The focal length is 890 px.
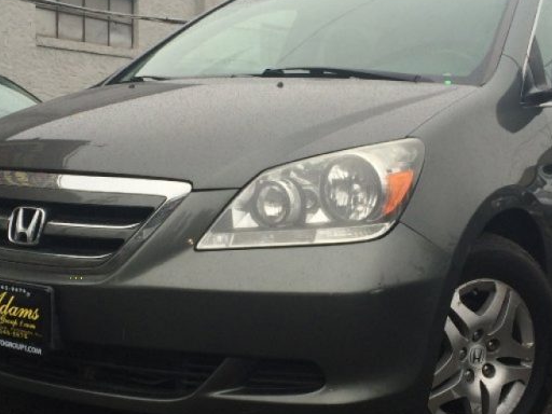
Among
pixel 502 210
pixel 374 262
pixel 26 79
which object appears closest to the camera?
pixel 374 262

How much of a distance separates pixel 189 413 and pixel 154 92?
48.5 inches

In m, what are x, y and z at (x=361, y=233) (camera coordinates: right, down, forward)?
(0.21, 0.06, 2.13)

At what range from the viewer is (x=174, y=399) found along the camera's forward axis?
2.18 metres

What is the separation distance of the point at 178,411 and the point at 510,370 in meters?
1.02

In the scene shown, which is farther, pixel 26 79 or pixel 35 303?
pixel 26 79

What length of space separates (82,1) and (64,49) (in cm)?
85

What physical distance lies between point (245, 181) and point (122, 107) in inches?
29.4

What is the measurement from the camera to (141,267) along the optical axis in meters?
2.15

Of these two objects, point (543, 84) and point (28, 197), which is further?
point (543, 84)

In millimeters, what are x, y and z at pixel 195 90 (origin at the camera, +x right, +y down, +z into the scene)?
(-267, -389, 2956)

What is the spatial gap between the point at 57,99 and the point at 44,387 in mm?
1179

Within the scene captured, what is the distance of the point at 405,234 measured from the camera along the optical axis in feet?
7.07

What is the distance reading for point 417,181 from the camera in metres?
2.24

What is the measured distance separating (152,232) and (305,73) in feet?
3.59

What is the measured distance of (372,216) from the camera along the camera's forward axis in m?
2.16

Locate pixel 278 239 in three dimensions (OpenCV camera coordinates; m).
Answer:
(0.01, 0.08, 2.13)

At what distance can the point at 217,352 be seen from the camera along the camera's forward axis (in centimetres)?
211

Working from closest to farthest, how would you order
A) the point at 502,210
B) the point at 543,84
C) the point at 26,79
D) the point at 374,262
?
the point at 374,262 → the point at 502,210 → the point at 543,84 → the point at 26,79

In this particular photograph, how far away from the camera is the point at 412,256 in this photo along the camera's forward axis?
7.05 ft

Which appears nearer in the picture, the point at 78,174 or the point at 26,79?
the point at 78,174

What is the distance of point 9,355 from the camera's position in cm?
239

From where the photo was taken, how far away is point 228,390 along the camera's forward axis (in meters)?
2.14
